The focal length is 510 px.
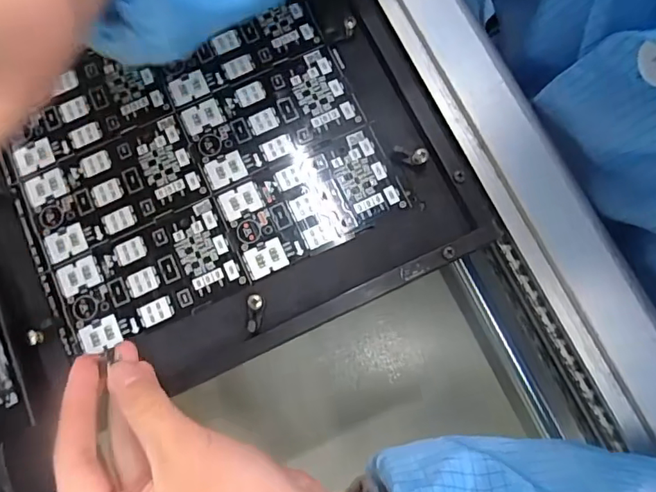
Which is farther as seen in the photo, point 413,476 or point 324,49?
point 324,49

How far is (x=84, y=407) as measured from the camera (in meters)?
0.210

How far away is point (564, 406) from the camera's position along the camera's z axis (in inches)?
12.76

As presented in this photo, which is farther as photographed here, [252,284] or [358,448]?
[358,448]

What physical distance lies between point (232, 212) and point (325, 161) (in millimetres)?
61

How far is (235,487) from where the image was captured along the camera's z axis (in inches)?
7.38

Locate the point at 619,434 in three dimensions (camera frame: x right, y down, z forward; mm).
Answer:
(151, 97, 284)

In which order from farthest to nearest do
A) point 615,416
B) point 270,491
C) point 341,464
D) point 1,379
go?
point 341,464 > point 615,416 > point 1,379 > point 270,491

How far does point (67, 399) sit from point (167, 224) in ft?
0.359

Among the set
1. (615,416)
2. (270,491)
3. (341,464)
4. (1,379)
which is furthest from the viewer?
(341,464)

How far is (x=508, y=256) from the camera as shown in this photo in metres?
0.295

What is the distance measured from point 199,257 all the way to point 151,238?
0.098ft

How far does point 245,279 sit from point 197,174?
6.7 centimetres

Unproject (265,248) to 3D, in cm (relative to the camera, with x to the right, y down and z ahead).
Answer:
(-3.6, 0.1, 28.7)

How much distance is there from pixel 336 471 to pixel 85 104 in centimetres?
28.9

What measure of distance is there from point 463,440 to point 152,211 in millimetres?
198

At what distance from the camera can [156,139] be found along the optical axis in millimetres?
294

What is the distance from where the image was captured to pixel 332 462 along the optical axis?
1.199 feet

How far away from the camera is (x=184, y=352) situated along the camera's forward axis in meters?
0.279

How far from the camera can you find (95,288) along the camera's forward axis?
0.283 metres

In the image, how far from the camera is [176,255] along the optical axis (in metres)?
0.286

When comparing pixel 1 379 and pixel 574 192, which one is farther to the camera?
pixel 574 192

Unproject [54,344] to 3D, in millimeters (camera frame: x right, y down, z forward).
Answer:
(-150, 53, 277)
